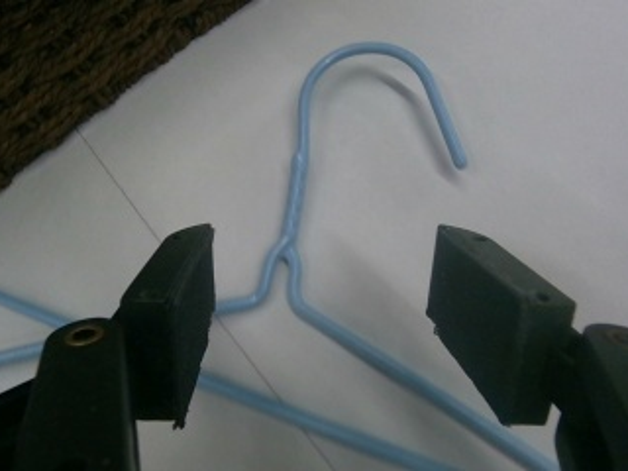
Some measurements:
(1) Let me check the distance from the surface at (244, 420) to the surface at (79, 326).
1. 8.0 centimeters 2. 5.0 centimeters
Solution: 1
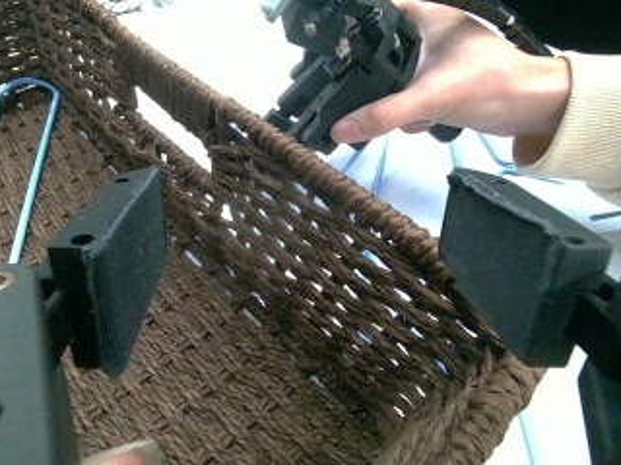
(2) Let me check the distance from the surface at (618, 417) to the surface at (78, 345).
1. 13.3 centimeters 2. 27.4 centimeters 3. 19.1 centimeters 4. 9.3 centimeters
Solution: 4
